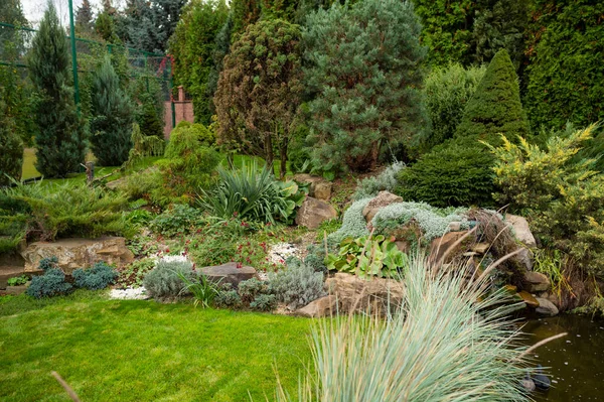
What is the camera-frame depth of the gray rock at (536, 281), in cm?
525.4
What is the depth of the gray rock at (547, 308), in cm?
508.2
